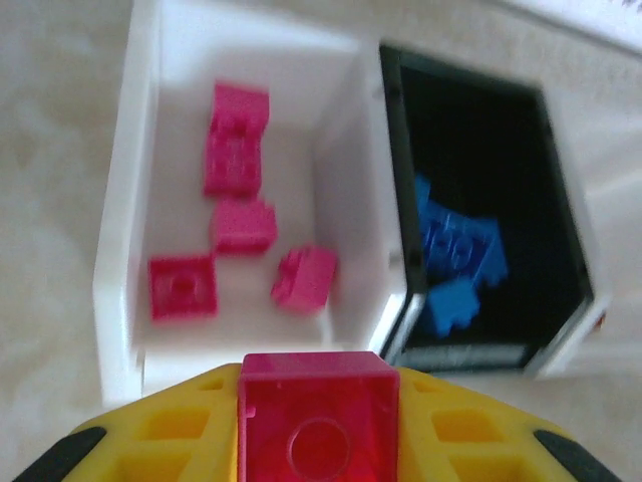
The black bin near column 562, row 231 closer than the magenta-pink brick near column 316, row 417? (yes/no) No.
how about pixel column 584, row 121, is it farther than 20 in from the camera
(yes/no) No.
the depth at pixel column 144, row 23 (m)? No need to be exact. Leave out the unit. 0.17
